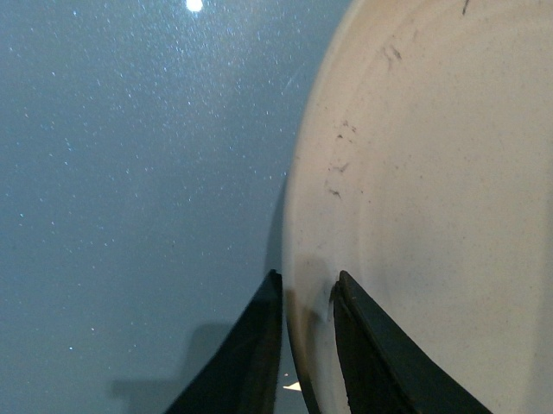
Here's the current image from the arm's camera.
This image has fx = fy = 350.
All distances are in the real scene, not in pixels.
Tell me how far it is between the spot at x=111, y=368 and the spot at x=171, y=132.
8.5 centimetres
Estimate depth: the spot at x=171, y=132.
12.1 centimetres
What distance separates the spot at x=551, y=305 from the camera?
12.7 centimetres
